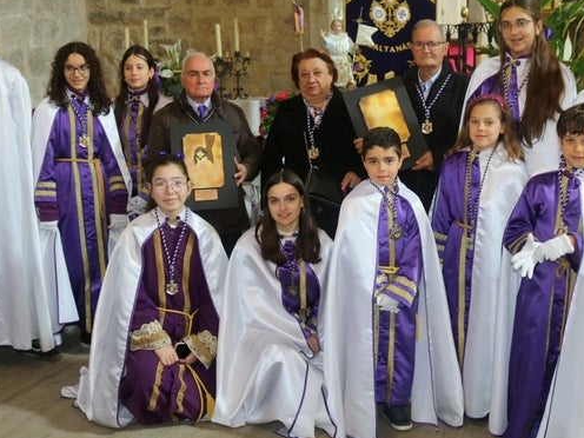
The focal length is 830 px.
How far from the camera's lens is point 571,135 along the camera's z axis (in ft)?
10.6

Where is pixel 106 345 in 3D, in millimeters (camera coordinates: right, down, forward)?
(-855, 584, 3904)

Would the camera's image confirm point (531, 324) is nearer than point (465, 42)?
Yes

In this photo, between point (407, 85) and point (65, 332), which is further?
point (65, 332)

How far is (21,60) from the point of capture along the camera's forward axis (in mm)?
8946

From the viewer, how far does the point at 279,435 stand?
12.2ft

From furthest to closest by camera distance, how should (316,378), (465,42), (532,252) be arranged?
1. (465,42)
2. (316,378)
3. (532,252)

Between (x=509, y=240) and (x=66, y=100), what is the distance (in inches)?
100

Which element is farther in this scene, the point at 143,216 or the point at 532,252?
the point at 143,216

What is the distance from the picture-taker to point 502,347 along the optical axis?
3503mm

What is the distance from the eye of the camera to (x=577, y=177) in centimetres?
326

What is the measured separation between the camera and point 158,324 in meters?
3.91

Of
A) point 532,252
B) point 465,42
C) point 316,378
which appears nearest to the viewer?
point 532,252

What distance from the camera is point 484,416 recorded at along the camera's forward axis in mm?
3794

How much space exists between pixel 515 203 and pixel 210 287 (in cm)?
148

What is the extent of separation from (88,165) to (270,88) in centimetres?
453

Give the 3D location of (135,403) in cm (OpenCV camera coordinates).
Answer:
(-71, 84, 385)

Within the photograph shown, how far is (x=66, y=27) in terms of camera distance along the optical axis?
9440mm

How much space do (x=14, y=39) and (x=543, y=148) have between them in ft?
21.9

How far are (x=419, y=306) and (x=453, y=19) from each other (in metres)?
6.63

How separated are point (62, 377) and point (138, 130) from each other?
56.0 inches

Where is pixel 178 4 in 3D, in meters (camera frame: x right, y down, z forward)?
(-1.24, -2.34, 9.12)

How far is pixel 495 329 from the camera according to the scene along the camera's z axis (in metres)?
3.59
